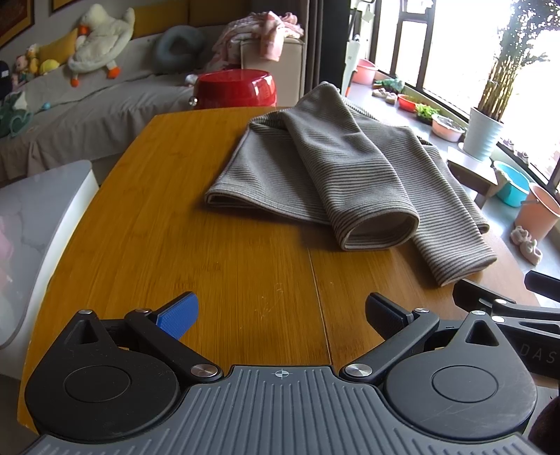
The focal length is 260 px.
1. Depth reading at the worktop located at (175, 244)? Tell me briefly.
23.5 cm from the camera.
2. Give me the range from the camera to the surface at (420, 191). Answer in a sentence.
It's 28.6 cm away.
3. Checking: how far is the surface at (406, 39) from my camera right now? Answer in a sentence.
It's roughly 240.4 cm from the lens.
